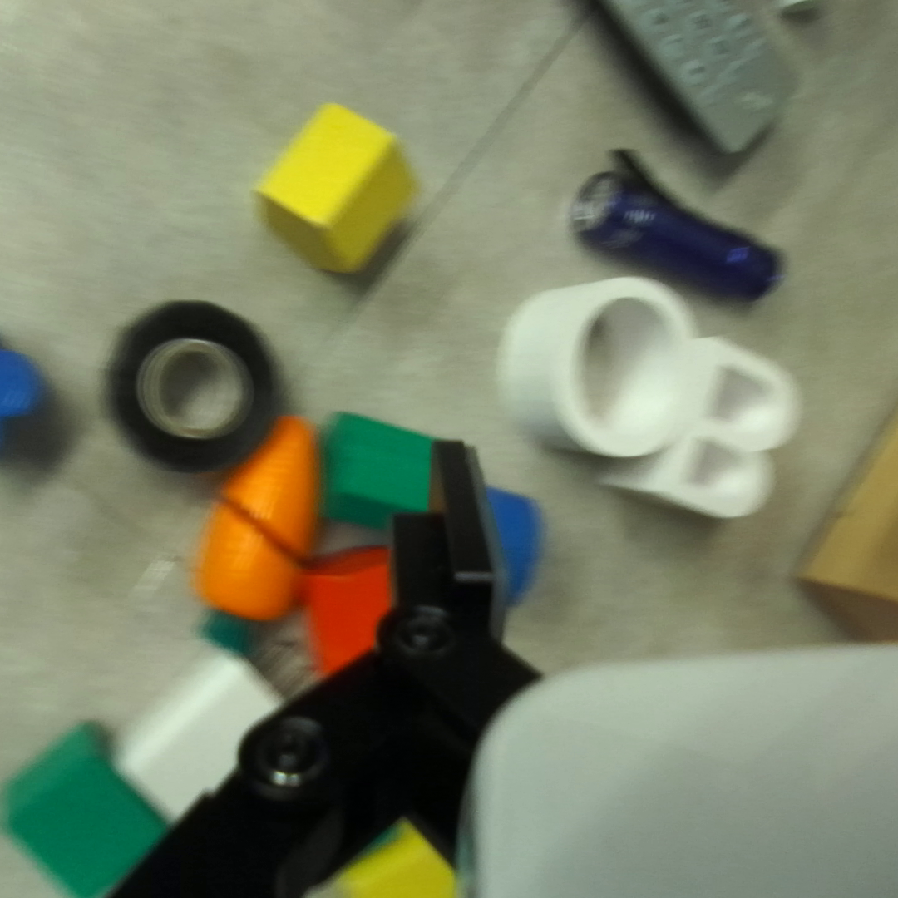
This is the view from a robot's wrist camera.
Prompt: If you crop this photo a little at a time from the bottom edge, which of the yellow block @ (x=334, y=191) or the orange toy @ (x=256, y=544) gets cut off first?
a. the orange toy
b. the yellow block
Response: a. the orange toy

Prompt: To help a person at the camera spot the yellow block @ (x=334, y=191), should I tell them it's left or right of the black tape roll?
a. right
b. left
Response: a. right

Prompt: If the yellow block @ (x=334, y=191) drifted to the left in the image, would it gain clearance from the black tape roll?
a. yes
b. no
Response: b. no

